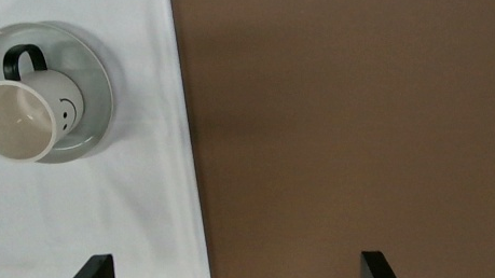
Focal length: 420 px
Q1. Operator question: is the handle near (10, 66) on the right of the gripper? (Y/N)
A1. N

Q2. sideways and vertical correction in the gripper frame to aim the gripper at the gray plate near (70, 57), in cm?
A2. 22.7 centimeters left / 8.1 centimeters up

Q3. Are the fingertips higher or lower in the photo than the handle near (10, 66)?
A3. lower

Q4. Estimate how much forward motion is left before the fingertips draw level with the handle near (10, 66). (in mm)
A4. around 293 millimeters

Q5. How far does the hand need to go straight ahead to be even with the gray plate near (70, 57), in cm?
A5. around 36.4 centimeters

